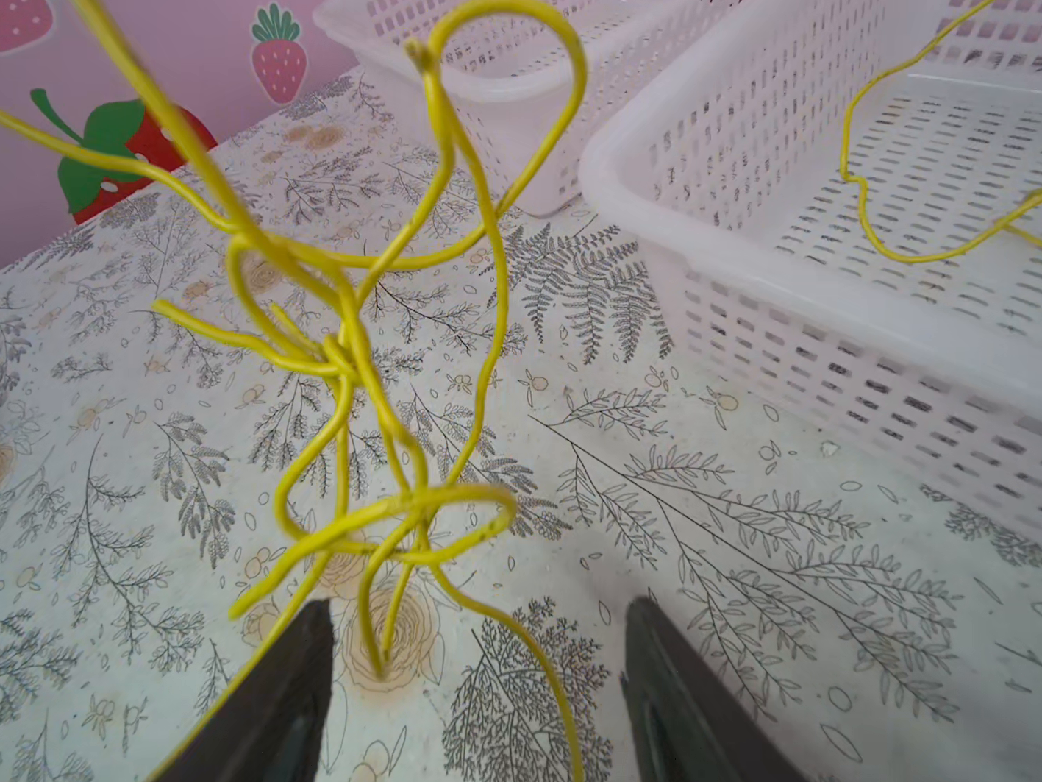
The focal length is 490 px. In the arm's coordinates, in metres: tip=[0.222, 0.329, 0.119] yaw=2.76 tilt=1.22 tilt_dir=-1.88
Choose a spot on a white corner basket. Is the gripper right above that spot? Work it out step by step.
White corner basket: at (1004, 366)
Going straight down, the gripper lands at: (533, 721)
Error right in the picture ~ 0.116 m
Error up in the picture ~ 0.041 m
Picture right, in the arm's axes = (cos(yaw), sin(yaw)) = (cos(2.76), sin(2.76)) = (-0.928, 0.372)
Picture up, in the arm's axes = (-sin(yaw), cos(yaw)) = (-0.372, -0.928)
Move = error right * picture right + error up * picture up = 0.116 * (-0.928, 0.372) + 0.041 * (-0.372, -0.928) = (-0.123, 0.005) m
Target = tip + move = (0.222, 0.329) + (-0.123, 0.005) = (0.099, 0.334) m
Length of the move = sqrt((-0.123)**2 + 0.005**2) = 0.123 m
Lined up (within 0.02 m)? 0.123 >= 0.02, so no
